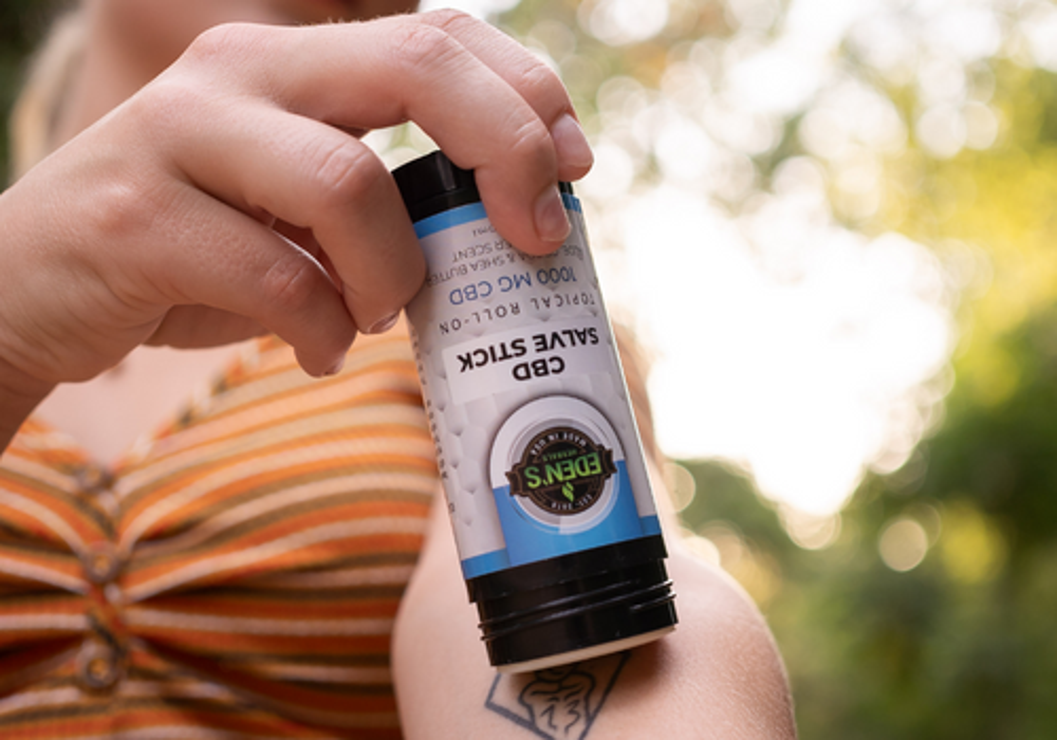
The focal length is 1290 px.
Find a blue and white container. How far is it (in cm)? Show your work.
Location: (533, 436)
Edge pixels: (440, 153), (592, 656)
Size in pixels = √((592 − 440)² + (656 − 153)²) = 525 px
Physical size ≈ 10.6 cm
Distance from the camera = focal length × physical size ÷ size in pixels = 1290 × 10.6 ÷ 525 = 26.0 cm
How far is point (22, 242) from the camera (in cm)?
26.5
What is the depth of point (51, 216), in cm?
26.2
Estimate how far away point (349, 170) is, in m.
0.243
